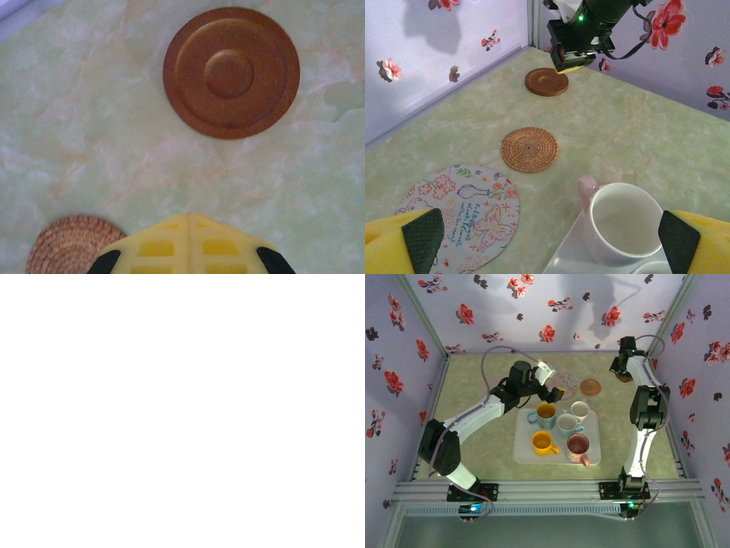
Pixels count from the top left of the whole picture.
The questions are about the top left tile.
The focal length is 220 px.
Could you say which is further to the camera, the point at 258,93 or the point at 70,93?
the point at 70,93

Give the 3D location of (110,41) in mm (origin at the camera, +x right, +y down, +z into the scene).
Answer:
(-68, -89, 203)

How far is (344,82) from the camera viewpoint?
18.0 centimetres

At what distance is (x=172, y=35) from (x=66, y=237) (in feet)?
0.66

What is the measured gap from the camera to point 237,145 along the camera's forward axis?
186 mm

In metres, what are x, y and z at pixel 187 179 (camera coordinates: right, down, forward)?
(0.003, 0.035, 0.189)

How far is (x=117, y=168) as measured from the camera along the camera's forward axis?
197mm

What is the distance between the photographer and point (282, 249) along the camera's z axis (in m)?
0.18

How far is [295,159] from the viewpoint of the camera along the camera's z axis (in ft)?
0.59

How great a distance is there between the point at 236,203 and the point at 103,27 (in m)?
0.20

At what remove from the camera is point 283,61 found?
0.18m

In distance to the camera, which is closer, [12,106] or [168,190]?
[168,190]

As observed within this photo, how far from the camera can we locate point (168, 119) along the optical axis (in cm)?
19.4

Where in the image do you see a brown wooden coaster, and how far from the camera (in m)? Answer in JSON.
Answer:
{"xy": [231, 72], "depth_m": 0.183}

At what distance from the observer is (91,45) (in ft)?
0.67

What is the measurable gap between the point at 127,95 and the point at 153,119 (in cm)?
3.2

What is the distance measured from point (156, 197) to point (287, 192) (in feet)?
0.36
